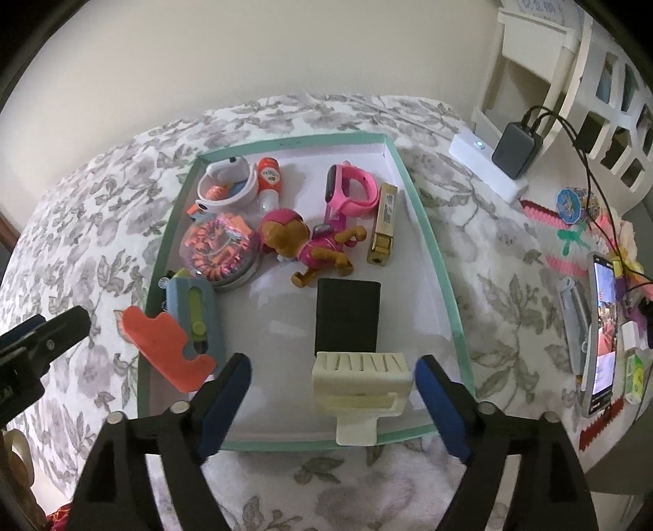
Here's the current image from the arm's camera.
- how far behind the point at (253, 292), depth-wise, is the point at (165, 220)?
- 4.6 cm.
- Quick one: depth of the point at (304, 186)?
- 24.9 cm.
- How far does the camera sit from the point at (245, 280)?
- 20.1 cm.
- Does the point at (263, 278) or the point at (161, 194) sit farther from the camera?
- The point at (161, 194).
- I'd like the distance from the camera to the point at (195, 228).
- 19.4 cm.
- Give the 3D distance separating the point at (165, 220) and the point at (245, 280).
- 15.0 cm.
